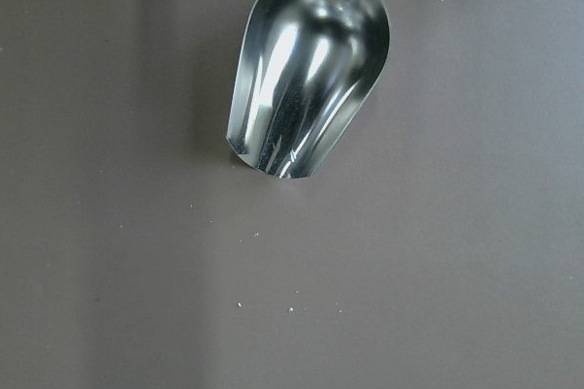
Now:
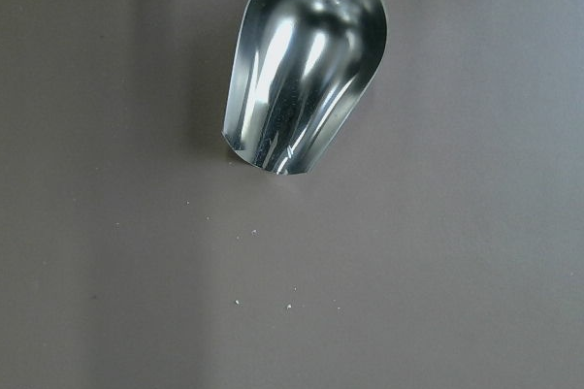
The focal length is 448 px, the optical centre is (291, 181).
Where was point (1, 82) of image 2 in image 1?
[7, 85]
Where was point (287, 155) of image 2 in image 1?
[290, 159]
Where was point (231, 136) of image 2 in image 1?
[234, 140]
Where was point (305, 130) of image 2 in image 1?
[308, 134]
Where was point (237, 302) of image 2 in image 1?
[239, 304]
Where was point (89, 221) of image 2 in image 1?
[93, 224]
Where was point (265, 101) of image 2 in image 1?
[268, 105]
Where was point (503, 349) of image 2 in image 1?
[504, 353]
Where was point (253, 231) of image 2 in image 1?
[256, 234]
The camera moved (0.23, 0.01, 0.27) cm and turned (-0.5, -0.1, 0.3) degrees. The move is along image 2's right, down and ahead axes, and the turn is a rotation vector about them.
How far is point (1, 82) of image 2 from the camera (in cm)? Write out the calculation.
In image 1: (7, 85)
Lens distortion: small
Corrected for the turn = (7, 85) rotated by (0.5, 0.1, -0.3) degrees = (7, 83)
Parallax in x = 7 − 1 = 6 px, too small to triangulate
Depth ≈ 32.7 cm
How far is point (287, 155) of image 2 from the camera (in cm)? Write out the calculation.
In image 1: (290, 159)
Lens distortion: small
Corrected for the turn = (290, 159) rotated by (0.5, 0.1, -0.3) degrees = (291, 155)
Parallax in x = 291 − 287 = 4 px, too small to triangulate
Depth ≈ 31.5 cm
